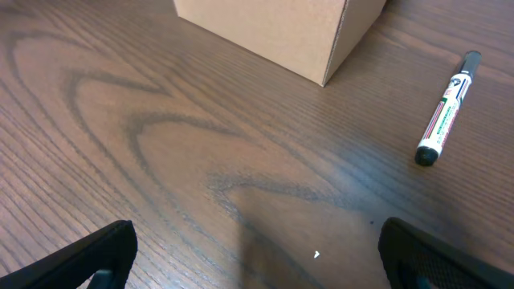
Input: Tell me how much farther the gripper must advance to line up with the marker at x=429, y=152.
Output: 4.0 inches
Input: Is the gripper to the left of the marker in the image? Return a boolean.
Output: True
